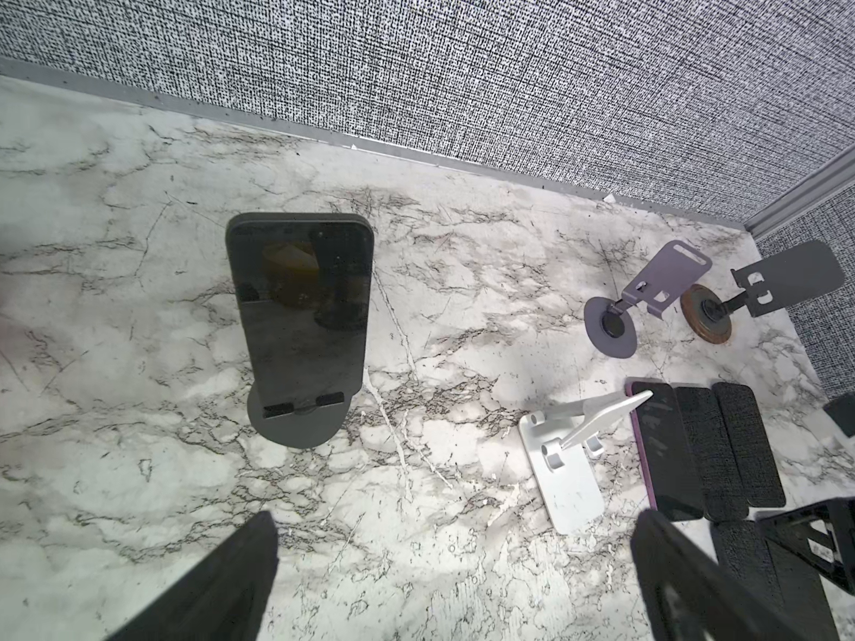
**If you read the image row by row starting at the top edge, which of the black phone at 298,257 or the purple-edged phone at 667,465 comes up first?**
the black phone

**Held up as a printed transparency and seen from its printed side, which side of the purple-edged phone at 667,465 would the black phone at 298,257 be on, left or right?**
left

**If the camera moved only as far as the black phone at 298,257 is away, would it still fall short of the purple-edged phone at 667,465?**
yes

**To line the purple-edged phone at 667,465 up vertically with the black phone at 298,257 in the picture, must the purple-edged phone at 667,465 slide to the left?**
yes

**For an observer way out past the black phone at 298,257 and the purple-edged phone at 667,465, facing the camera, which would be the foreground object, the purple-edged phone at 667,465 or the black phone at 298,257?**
the purple-edged phone

